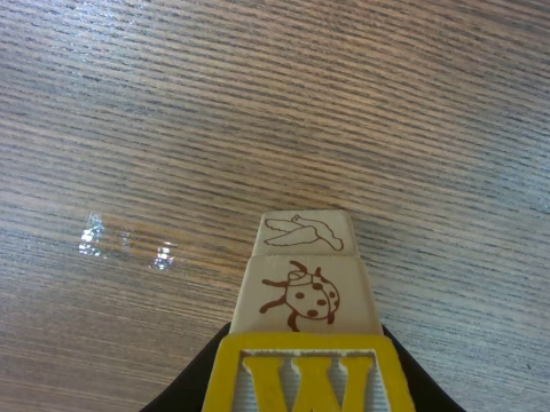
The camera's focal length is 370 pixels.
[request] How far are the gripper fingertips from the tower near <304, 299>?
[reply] 0.9 inches.
